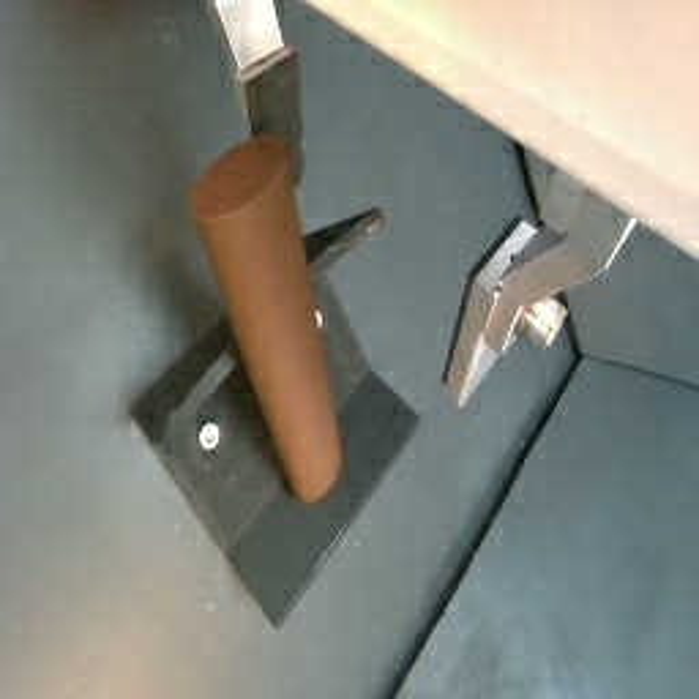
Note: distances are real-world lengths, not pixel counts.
est. distance the spot at (238, 522) to the spot at (50, 55) ... 18.7 cm
the spot at (50, 55) range from camera ... 18.5 cm
real distance the spot at (170, 337) to the spot at (288, 298) ... 9.7 cm
real distance the spot at (318, 268) to the spot at (312, 539) ... 10.9 cm
